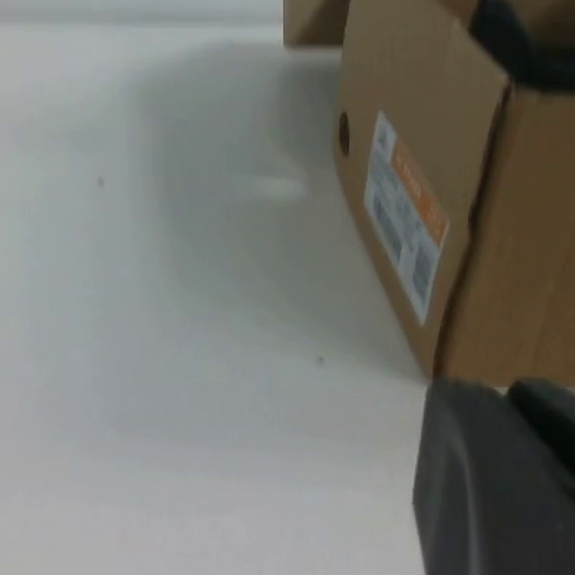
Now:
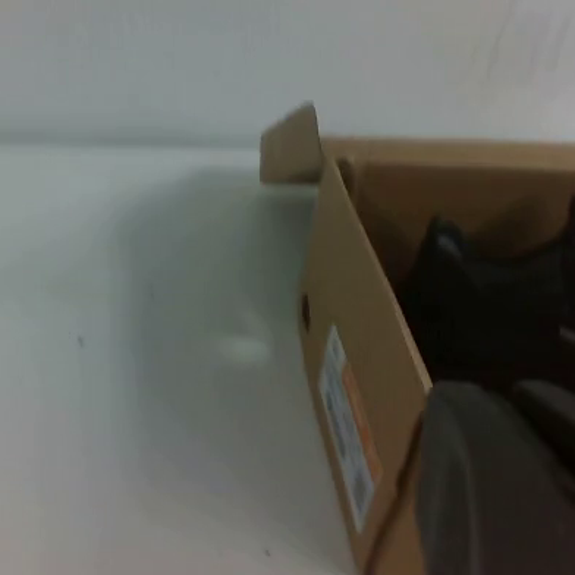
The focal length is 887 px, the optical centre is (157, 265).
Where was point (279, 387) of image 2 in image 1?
[316, 212]
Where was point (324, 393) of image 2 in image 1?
[368, 201]
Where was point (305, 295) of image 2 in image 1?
[341, 120]
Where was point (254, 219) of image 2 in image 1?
[278, 88]
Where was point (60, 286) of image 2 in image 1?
[74, 137]
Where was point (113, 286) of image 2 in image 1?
[130, 137]
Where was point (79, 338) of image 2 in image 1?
[96, 175]
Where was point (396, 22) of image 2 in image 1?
out of view
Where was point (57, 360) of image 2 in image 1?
[73, 191]
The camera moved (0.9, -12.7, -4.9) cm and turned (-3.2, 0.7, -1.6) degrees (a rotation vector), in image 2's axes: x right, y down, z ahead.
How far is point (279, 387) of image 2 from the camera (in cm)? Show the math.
Same point in image 1: (316, 212)
Lens distortion: small
Corrected for the turn = (316, 212) rotated by (3.2, -0.7, 1.6) degrees = (308, 167)
Shift in y = 167 − 387 = -220 px
Pixels from centre = 167 − 265 = -98 px
Depth = (focal length × move down − pixels from centre × move ahead) ÷ shift = (887 × (-12.7) − (-98) × (-4.9)) ÷ (-220) = (-11264.9 − 480.2) ÷ (-220) = -11745.1 ÷ (-220) = 53.4 cm
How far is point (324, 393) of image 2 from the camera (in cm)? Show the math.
Same point in image 1: (368, 201)
Lens distortion: small
Corrected for the turn = (368, 201) rotated by (3.2, -0.7, 1.6) degrees = (360, 157)
Shift in y = 157 − 393 = -236 px
Pixels from centre = 157 − 265 = -108 px
Depth = (focal length × move down − pixels from centre × move ahead) ÷ shift = (887 × (-12.7) − (-108) × (-4.9)) ÷ (-236) = (-11264.9 − 529.2) ÷ (-236) = -11794.1 ÷ (-236) = 50.0 cm
